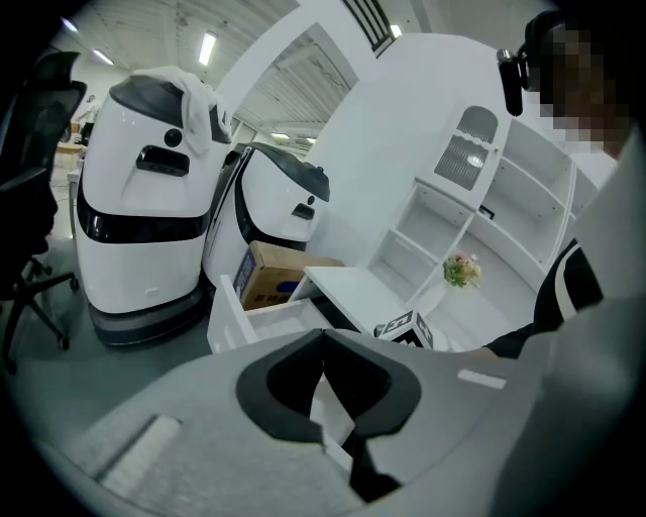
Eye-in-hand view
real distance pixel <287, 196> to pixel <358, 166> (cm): 70.3
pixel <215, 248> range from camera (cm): 74.5
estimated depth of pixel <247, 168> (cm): 66.8
